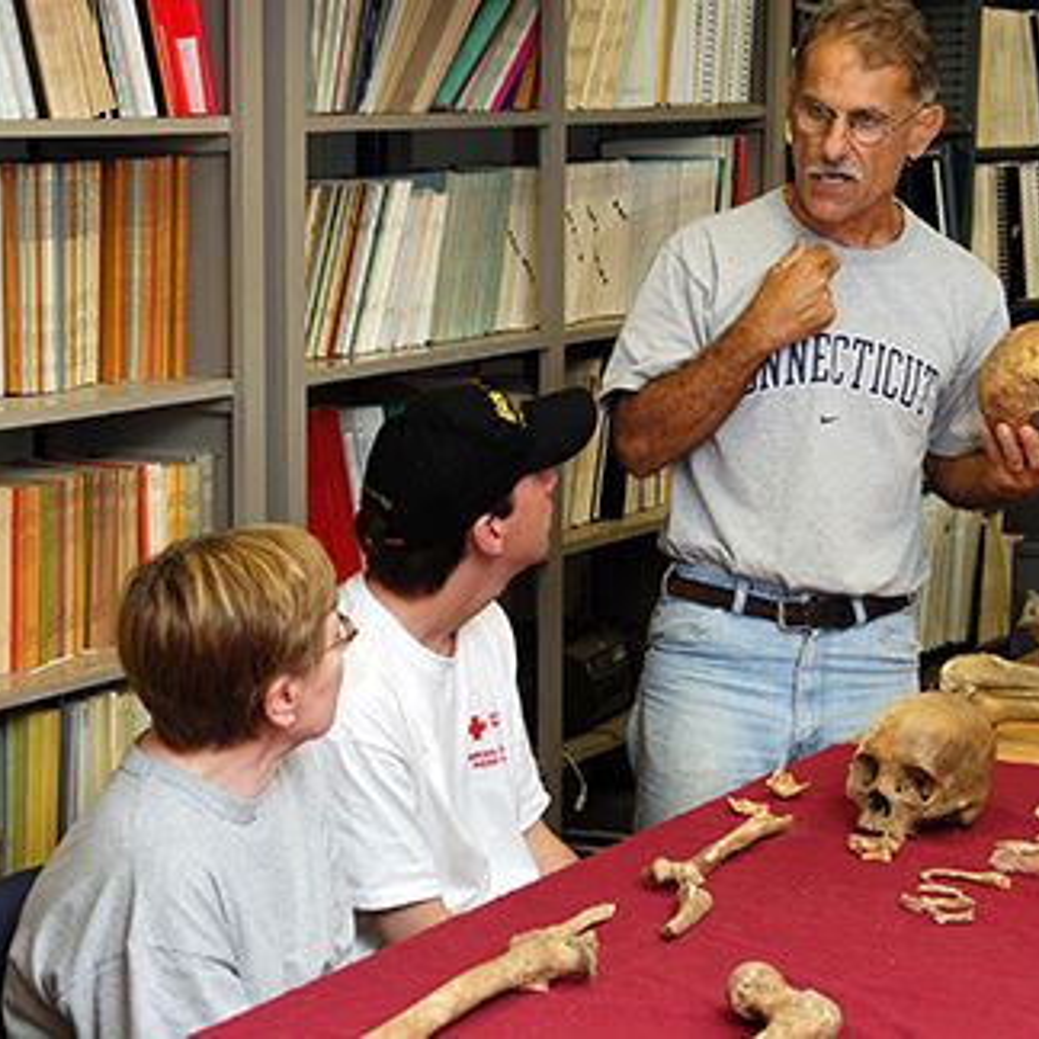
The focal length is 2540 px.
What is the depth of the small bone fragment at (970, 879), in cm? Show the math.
Edge pixels: (919, 873), (1012, 881)
Actual size ≈ 8.8 cm
Size in the image = √((1012 − 919)² + (881 − 873)²) = 93 px
Depth = focal length × actual size / size in the image = 2540 × 8.8 / 93 = 240.3 cm
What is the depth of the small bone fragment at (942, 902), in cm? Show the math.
Edge pixels: (900, 896), (977, 911)
Actual size ≈ 7.0 cm
Size in the image = √((977 − 900)² + (911 − 896)²) = 78 px
Depth = focal length × actual size / size in the image = 2540 × 7.0 / 78 = 227.9 cm
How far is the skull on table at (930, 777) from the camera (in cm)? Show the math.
Edge pixels: (903, 698), (903, 842)
Actual size ≈ 14.2 cm
Size in the image = 842 − 698 = 144 px
Depth = focal length × actual size / size in the image = 2540 × 14.2 / 144 = 250.5 cm
